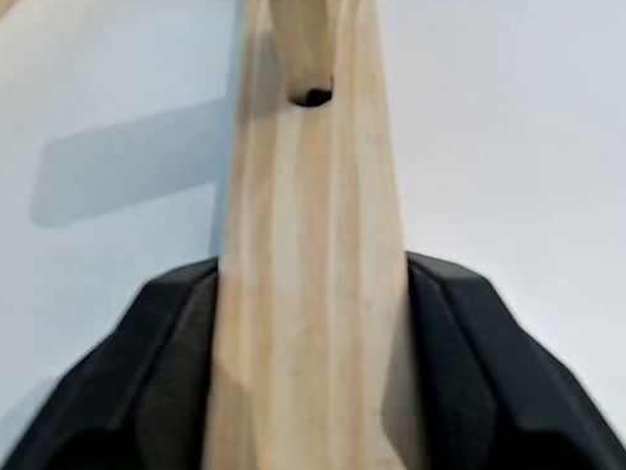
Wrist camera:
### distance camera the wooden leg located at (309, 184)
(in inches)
Somewhere near 4 in.

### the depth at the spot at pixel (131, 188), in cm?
12 cm or so.

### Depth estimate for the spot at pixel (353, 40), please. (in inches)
5 in or so.

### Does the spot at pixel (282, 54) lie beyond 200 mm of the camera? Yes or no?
no

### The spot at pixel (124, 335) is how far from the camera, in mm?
About 61 mm.

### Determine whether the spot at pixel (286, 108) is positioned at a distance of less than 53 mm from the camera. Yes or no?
no

